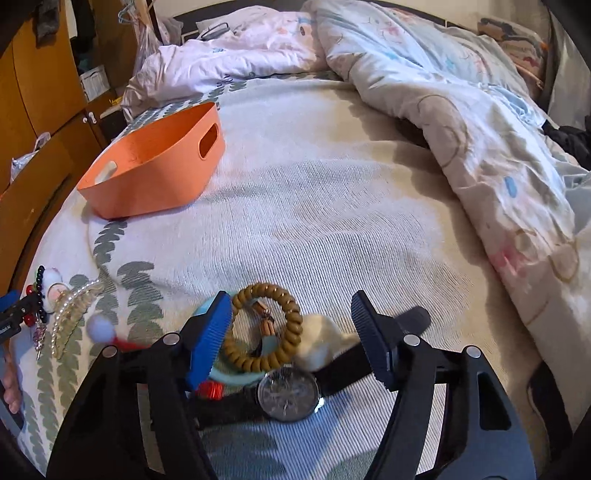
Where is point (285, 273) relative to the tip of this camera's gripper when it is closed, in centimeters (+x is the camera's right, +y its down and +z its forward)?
(-0.6, -1.2, 2.4)

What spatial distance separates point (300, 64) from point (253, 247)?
2.077ft

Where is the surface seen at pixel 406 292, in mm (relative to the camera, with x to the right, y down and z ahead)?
(79, 39, 140)

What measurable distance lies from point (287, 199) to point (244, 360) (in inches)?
5.61

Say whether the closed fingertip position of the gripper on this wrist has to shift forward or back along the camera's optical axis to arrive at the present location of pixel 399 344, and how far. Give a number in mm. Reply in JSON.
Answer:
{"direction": "back", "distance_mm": 59}

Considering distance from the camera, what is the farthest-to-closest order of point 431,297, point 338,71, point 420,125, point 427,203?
point 338,71, point 420,125, point 427,203, point 431,297

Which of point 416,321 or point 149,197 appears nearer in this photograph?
point 416,321

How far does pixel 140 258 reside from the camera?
0.570 feet

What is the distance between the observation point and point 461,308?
12.5cm

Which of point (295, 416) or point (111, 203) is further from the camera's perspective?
point (111, 203)

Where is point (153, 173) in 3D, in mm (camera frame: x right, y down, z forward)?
(-123, -56, 171)

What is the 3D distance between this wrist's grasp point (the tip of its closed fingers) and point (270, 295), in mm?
14

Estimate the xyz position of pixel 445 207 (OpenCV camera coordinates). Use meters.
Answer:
(0.147, -0.028, 0.182)

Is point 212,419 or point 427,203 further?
point 427,203

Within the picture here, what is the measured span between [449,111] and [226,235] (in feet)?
0.87

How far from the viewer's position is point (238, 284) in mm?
151

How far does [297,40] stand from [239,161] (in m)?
0.63

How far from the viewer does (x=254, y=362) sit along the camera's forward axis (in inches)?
4.35

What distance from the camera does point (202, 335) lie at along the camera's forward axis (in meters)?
0.08

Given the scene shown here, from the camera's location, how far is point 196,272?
15.4 cm

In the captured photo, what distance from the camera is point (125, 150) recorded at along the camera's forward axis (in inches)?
10.70

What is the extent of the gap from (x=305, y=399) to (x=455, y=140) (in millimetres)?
256

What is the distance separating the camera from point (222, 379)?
11.1 centimetres

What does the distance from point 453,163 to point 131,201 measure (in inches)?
13.11

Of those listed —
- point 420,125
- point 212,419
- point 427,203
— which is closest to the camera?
point 212,419

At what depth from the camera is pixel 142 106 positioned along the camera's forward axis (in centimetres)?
56.2

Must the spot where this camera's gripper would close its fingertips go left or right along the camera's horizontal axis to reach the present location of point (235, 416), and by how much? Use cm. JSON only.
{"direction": "left", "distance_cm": 3.3}
